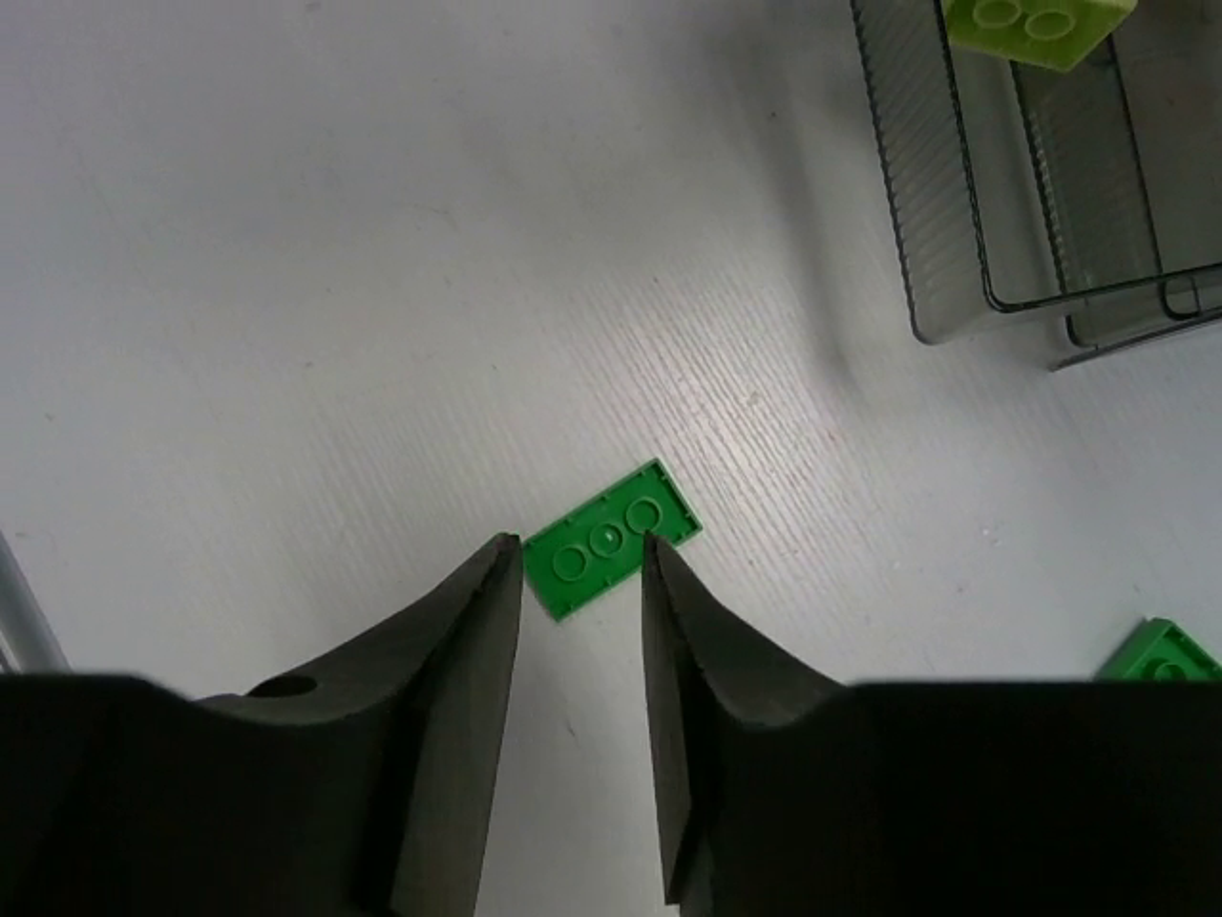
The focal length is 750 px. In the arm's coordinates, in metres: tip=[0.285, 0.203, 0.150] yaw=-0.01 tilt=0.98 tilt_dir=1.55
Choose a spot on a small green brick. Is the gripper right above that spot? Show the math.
Small green brick: at (592, 549)
Spot straight below the gripper: (588, 546)
Offset right in the picture ≈ 0.002 m
Offset up in the picture ≈ -0.001 m
Picture right, in the arm's axes = (cos(yaw), sin(yaw)) = (cos(-0.01), sin(-0.01)) = (1.000, -0.010)
Picture up, in the arm's axes = (-sin(yaw), cos(yaw)) = (0.010, 1.000)
Move = offset right * picture right + offset up * picture up = 0.002 * (1.000, -0.010) + (-0.001) * (0.010, 1.000) = (0.002, -0.001) m
New position = tip + move = (0.285, 0.203) + (0.002, -0.001) = (0.287, 0.202) m
Distance to move = sqrt(0.002^2 + (-0.001)^2) = 0.002 m
Lined up (within 0.02 m)? 0.002 < 0.02, so yes
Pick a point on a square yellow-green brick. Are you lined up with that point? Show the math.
Square yellow-green brick: at (1045, 33)
Spot straight below the gripper: (588, 546)
Offset right in the picture ≈ 0.138 m
Offset up in the picture ≈ 0.157 m
Picture right, in the arm's axes = (cos(yaw), sin(yaw)) = (cos(-0.01), sin(-0.01)) = (1.000, -0.010)
Picture up, in the arm's axes = (-sin(yaw), cos(yaw)) = (0.010, 1.000)
Move = offset right * picture right + offset up * picture up = 0.138 * (1.000, -0.010) + 0.157 * (0.010, 1.000) = (0.140, 0.156) m
New position = tip + move = (0.285, 0.203) + (0.140, 0.156) = (0.425, 0.359) m
Distance to move = sqrt(0.140^2 + 0.156^2) = 0.210 m
Lined up (within 0.02 m)? 0.210 >= 0.02, so no
